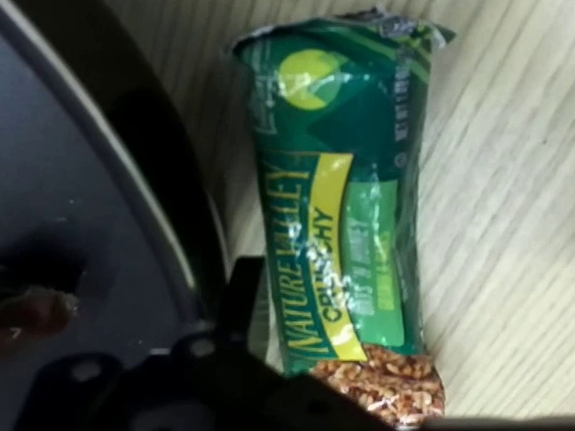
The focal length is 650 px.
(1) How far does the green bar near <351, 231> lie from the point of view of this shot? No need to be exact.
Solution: 6 inches.
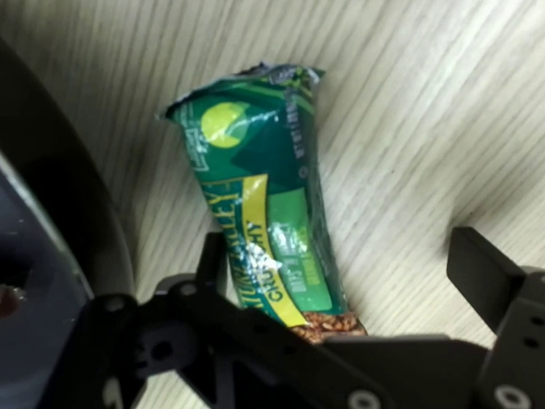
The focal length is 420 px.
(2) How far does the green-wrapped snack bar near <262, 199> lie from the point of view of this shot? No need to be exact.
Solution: 5 inches.
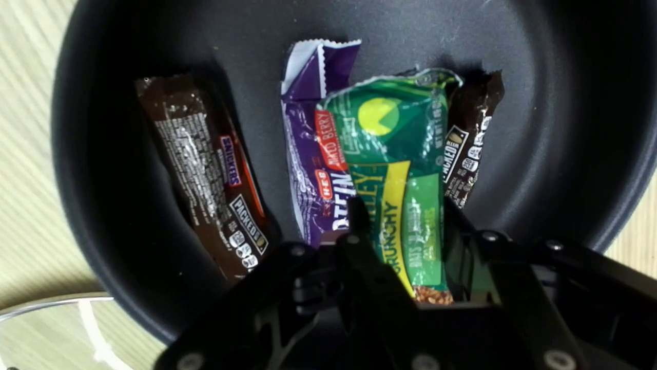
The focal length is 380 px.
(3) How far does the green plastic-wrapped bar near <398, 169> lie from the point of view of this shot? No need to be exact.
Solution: 5 inches.
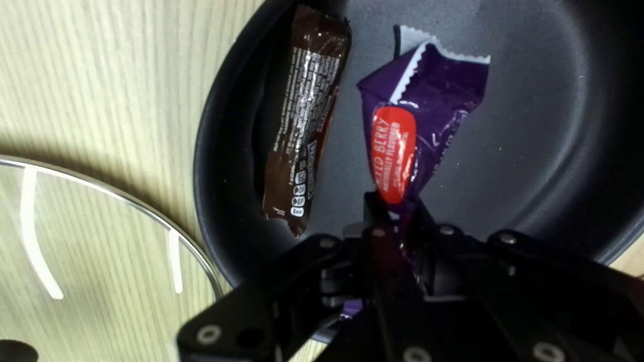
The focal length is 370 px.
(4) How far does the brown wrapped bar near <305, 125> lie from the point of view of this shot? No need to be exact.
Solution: 8 inches.
